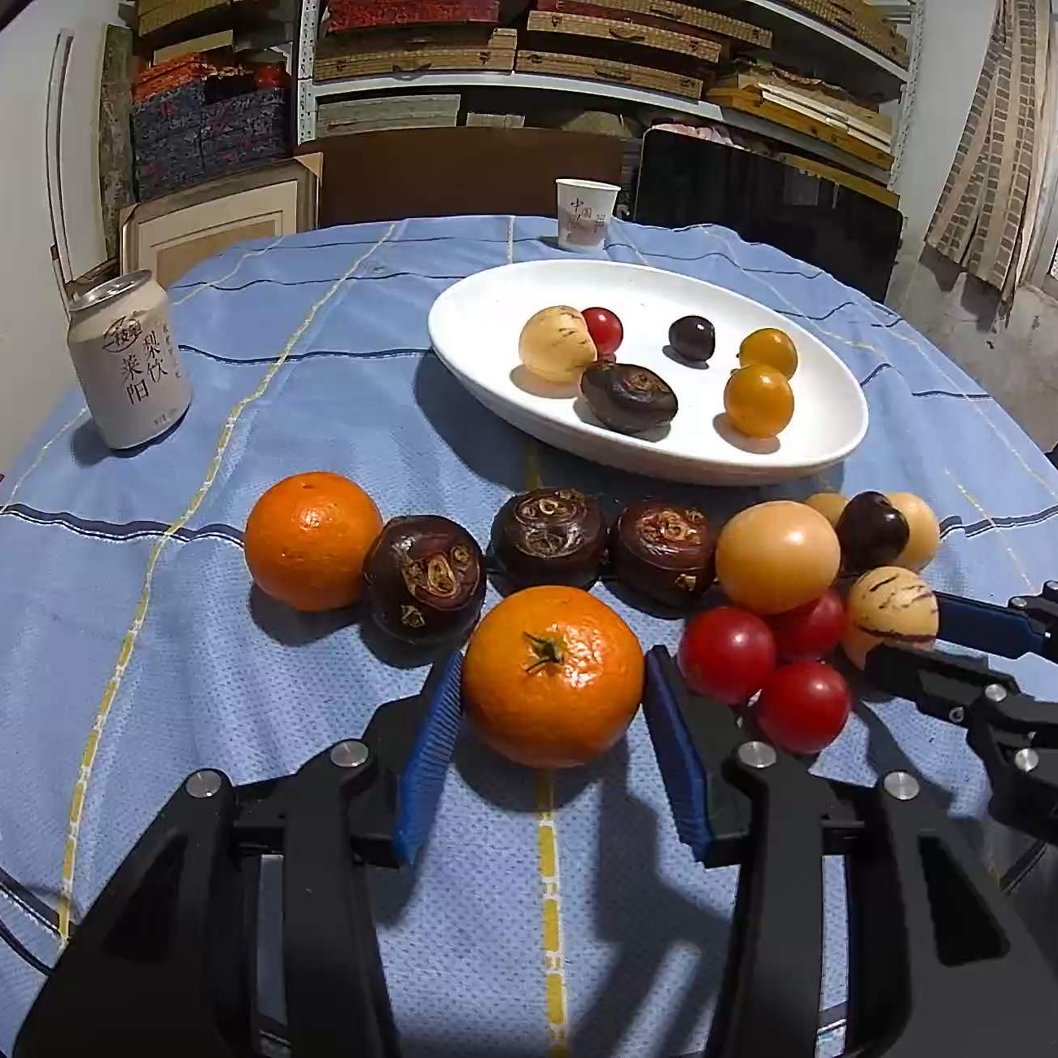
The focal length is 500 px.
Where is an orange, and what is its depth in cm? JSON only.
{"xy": [551, 666], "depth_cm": 10.5}
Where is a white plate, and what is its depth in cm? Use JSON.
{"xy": [474, 321], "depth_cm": 27.9}
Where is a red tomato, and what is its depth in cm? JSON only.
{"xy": [727, 648], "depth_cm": 13.4}
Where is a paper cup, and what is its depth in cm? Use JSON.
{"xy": [588, 203], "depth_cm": 45.8}
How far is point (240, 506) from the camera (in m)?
0.183
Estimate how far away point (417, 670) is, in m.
0.145
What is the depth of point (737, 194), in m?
1.109
